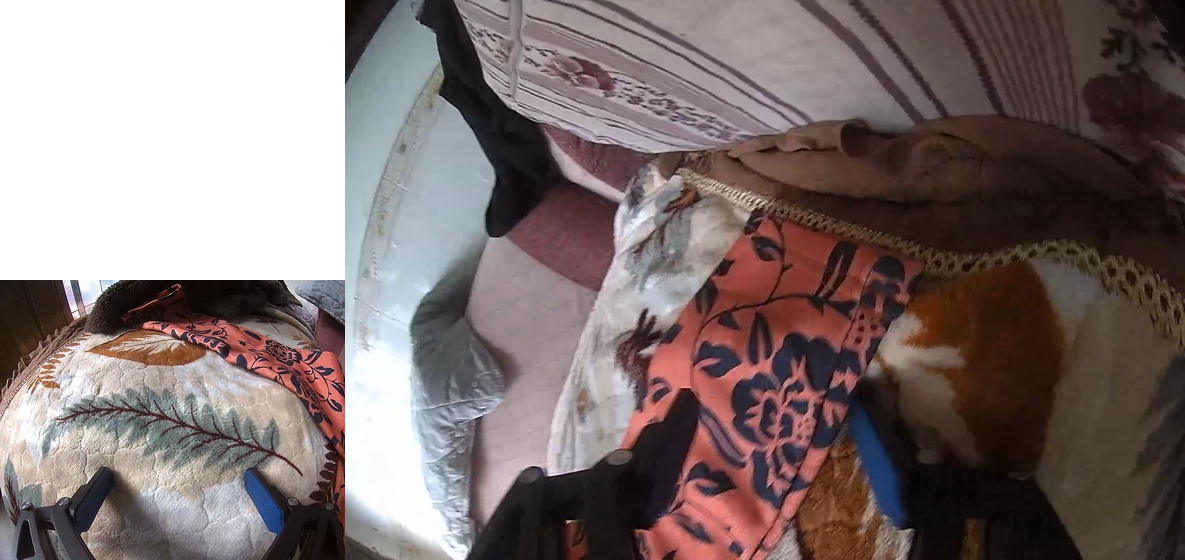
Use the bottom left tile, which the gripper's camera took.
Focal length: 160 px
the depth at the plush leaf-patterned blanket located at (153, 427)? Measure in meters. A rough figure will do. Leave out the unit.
0.11
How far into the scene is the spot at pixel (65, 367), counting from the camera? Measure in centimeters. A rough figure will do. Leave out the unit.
16
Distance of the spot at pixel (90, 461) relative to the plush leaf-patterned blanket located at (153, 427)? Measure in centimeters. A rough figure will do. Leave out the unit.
5
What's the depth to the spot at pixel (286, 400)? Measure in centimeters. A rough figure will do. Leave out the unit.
12
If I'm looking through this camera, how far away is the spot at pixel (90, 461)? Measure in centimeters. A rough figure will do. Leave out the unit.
10
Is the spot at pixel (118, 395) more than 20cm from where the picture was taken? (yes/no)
no
